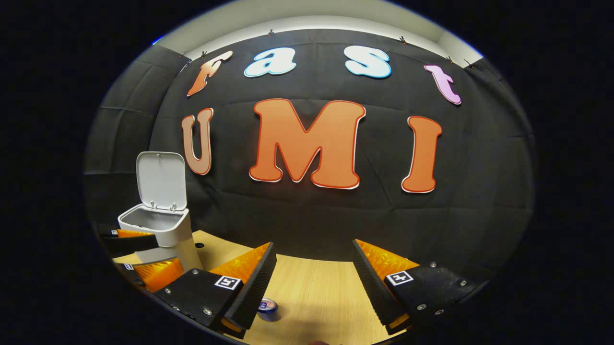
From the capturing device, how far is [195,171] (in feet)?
1.762

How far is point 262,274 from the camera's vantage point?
0.091 meters

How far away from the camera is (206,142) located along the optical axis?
1.644 ft

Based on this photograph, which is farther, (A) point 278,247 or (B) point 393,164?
(A) point 278,247

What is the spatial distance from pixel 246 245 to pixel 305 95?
711 millimetres

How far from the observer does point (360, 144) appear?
16.71 inches

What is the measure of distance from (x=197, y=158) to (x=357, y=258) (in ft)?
2.199

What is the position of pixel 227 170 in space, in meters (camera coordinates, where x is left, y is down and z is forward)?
(0.291, -0.025, 0.514)

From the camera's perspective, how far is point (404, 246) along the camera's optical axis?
0.451m

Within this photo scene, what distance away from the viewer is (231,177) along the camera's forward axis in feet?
1.685

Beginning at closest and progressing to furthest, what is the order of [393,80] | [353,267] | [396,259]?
[396,259] → [393,80] → [353,267]

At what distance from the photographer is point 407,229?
1.434ft

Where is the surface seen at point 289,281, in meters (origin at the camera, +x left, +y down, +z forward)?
(0.054, 0.397, 0.397)

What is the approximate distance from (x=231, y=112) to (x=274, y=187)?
0.370 m

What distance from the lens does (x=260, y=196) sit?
0.504m

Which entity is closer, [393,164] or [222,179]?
[393,164]

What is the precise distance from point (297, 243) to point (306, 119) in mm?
492

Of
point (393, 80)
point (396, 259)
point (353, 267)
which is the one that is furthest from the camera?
point (353, 267)

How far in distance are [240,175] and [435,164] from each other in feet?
2.248

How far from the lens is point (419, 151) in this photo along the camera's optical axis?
395 mm

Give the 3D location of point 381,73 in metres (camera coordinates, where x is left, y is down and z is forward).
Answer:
(-0.278, -0.437, 0.393)

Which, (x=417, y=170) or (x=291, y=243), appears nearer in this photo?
(x=417, y=170)

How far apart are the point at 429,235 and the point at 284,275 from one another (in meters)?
0.580
